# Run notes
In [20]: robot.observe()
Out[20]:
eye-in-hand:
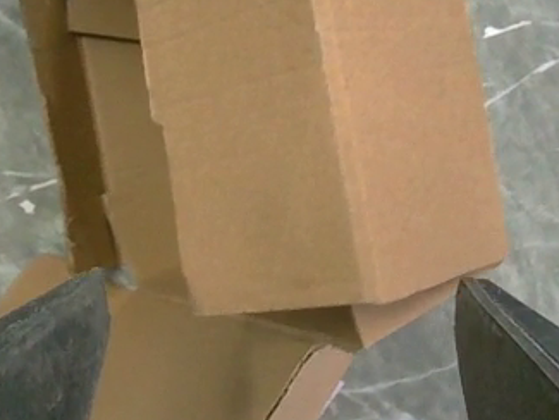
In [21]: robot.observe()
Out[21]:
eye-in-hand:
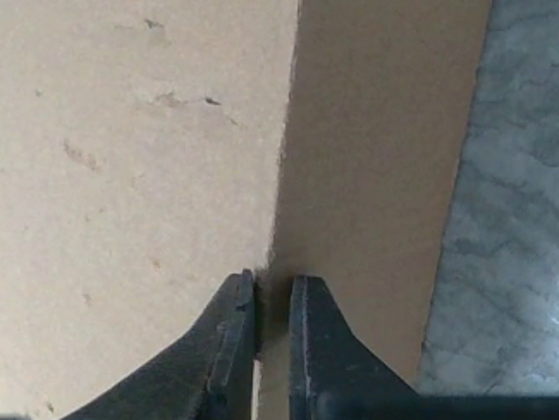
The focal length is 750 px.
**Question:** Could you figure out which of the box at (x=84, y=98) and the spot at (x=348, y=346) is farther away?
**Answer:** The box at (x=84, y=98)

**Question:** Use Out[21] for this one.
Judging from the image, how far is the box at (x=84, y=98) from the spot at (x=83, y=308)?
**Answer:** 52 mm

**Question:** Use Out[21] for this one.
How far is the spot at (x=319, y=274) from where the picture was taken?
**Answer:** 151 mm

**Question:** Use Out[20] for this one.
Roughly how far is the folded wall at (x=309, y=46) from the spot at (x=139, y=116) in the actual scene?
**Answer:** 265 mm

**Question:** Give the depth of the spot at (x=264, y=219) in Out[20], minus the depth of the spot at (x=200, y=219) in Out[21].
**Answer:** 54 mm

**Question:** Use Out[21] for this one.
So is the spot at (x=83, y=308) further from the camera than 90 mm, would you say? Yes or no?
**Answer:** Yes

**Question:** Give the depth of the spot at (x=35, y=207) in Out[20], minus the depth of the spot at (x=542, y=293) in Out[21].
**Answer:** 262 mm

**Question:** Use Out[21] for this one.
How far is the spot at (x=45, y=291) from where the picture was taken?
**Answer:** 202 mm

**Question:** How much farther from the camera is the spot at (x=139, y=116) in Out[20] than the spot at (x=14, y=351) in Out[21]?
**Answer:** 223 mm

